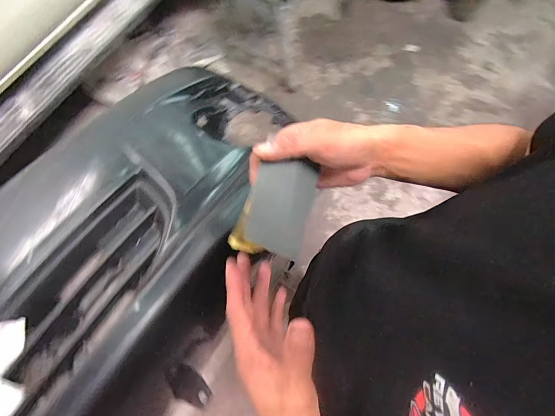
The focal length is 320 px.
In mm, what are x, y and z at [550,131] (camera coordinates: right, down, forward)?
(283, -79, 329)

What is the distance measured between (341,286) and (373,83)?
1.440 meters

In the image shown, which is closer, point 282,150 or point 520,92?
point 282,150

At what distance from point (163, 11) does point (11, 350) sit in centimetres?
162.8

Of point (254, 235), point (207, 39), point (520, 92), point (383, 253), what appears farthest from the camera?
point (207, 39)

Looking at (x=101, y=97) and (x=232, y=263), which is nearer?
(x=232, y=263)

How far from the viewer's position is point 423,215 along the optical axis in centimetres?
42.8

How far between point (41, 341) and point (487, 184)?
0.587 meters

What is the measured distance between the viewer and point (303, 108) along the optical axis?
171.8 cm

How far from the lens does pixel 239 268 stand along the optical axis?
0.339 metres

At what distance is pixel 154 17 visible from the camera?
155.2cm

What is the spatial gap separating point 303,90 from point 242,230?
60.00 inches

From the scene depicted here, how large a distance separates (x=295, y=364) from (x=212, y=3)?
5.749 feet

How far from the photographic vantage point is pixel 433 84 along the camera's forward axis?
155.6 centimetres

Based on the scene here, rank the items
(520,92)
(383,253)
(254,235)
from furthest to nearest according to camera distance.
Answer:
(520,92)
(383,253)
(254,235)

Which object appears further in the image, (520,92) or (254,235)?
(520,92)

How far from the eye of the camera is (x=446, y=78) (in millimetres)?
1539

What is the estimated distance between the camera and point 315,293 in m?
0.474

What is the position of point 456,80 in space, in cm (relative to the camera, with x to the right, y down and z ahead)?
(86.2, -61.4, 152.7)

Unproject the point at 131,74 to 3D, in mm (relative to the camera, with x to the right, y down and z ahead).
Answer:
(-701, -640, 1520)

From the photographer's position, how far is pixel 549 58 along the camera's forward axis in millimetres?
1391

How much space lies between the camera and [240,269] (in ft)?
1.110

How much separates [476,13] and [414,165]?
1.540 metres
